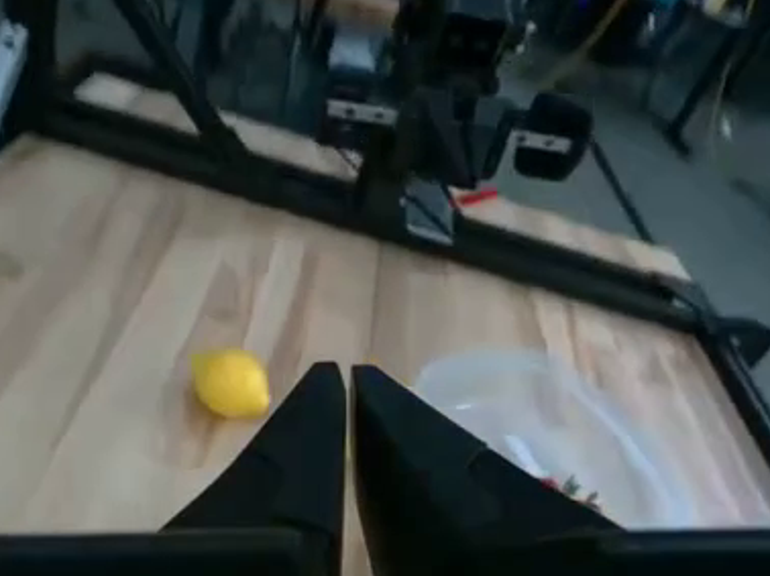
* **estimated width of the lemon (centimetres):** 5
